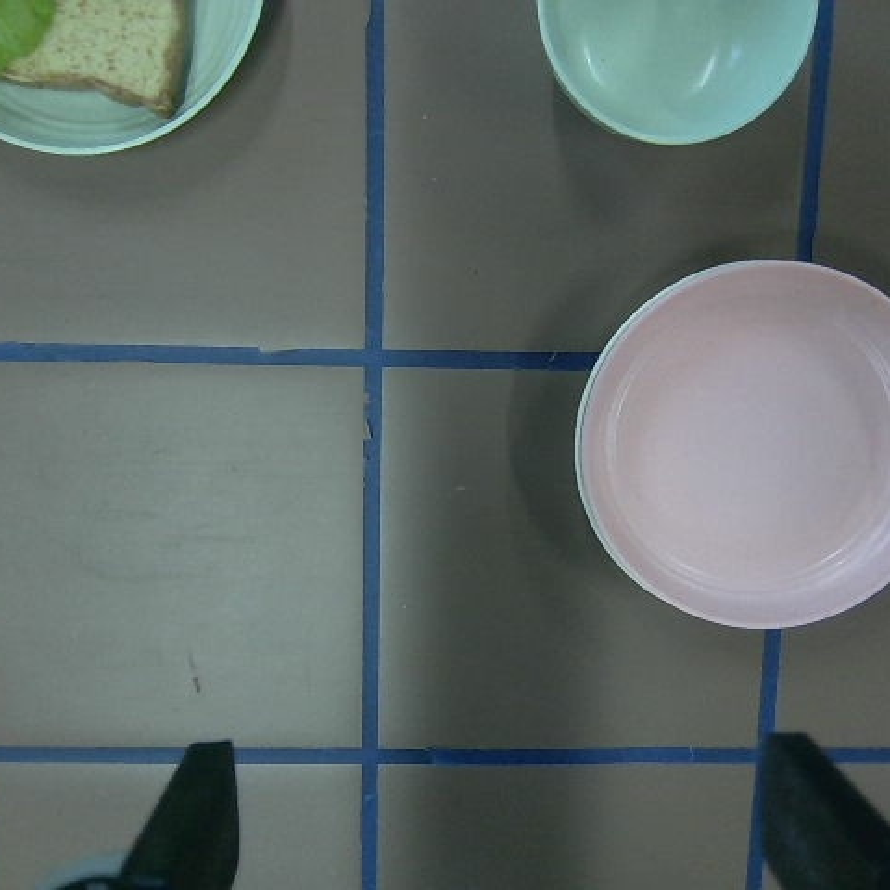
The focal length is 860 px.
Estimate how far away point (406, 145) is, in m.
0.469
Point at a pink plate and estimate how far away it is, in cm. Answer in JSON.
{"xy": [768, 412], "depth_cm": 48.8}
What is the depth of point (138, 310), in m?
0.477
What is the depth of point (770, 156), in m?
0.475
